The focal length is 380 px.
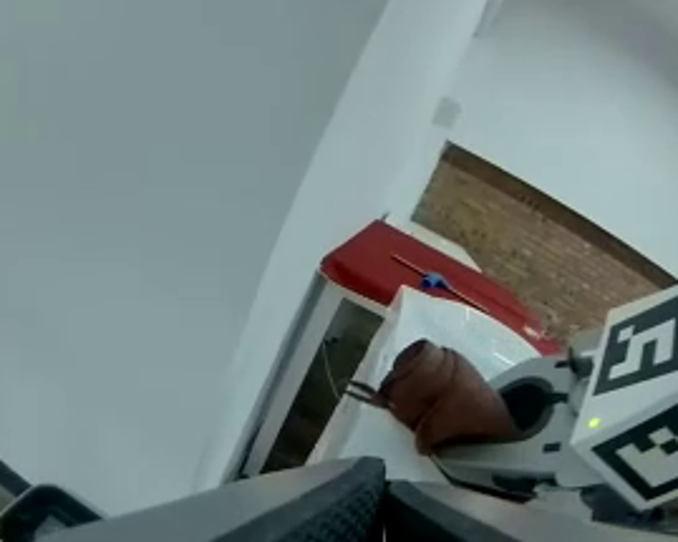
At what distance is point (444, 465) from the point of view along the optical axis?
228mm

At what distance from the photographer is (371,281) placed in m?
0.87

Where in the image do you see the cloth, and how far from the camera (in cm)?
(439, 394), 22.8 cm

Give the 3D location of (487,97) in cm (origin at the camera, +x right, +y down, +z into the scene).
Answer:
(103.8, -126.6, 248.6)

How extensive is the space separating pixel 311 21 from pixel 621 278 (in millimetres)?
3170

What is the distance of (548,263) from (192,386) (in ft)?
9.41

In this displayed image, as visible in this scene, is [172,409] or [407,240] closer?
[172,409]

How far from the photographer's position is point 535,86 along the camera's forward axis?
2392mm

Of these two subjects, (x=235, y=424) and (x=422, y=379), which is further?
(x=235, y=424)

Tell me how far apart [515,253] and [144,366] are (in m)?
2.79

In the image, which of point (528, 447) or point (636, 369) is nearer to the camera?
point (636, 369)

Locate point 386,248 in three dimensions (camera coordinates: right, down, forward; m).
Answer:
(0.164, -0.080, 1.303)

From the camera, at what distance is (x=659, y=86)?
7.071 feet

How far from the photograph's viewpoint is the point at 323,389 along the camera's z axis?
1.66 meters

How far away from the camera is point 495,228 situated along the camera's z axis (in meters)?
2.75

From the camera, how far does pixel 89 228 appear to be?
0.48 metres

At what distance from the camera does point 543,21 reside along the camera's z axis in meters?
2.28

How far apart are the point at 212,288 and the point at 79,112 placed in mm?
303
